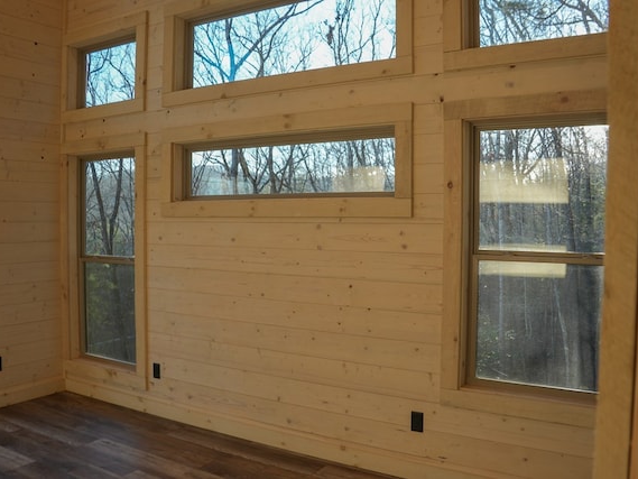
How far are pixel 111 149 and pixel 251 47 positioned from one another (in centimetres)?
138

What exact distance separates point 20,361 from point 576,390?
3.90 metres

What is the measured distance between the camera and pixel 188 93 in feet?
11.6

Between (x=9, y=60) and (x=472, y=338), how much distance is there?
3863 mm

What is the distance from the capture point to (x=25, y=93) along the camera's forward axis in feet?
13.3

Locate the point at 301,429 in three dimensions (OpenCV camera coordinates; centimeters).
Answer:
(-11, 115, 316)

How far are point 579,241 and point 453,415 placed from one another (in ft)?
3.50

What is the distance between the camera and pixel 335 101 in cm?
299

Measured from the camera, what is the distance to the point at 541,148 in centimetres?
256

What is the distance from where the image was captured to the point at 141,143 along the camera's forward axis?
12.4 feet

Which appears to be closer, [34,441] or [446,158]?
[446,158]

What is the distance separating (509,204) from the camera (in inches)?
104

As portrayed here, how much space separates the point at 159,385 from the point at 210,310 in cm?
75

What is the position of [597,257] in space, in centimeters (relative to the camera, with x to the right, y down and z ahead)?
(130, 8, 244)

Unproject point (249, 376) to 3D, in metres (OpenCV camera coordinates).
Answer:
(-0.45, 0.88, 3.36)

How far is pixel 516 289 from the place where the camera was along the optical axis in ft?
8.69

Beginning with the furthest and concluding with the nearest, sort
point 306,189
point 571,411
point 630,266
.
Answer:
point 306,189
point 571,411
point 630,266

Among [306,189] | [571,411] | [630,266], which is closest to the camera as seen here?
[630,266]

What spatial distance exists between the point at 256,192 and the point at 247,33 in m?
1.07

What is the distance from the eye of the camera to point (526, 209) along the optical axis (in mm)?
2605

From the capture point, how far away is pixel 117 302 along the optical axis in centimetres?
417

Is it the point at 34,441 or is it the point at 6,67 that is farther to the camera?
the point at 6,67
